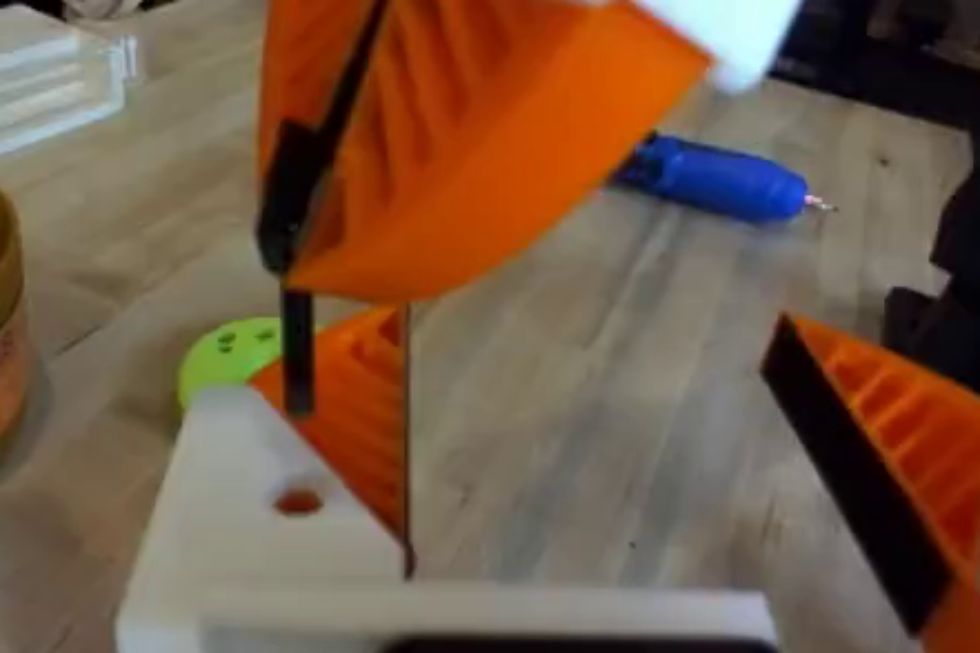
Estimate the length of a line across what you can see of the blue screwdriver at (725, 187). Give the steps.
Physical size ≈ 4.5 cm
Edges: (719, 211), (735, 151)
Apparent size = √((735 - 719)² + (211 - 151)²) = 62 px
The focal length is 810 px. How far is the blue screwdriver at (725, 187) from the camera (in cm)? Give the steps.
Depth = focal length · physical size / apparent size = 810 · 4.5 / 62 = 58.8 cm
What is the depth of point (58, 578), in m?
0.308
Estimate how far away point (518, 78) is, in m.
0.083
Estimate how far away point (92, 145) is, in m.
0.585
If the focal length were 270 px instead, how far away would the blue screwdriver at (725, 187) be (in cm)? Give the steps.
Depth = focal length · physical size / apparent size = 270 · 4.5 / 62 = 19.6 cm
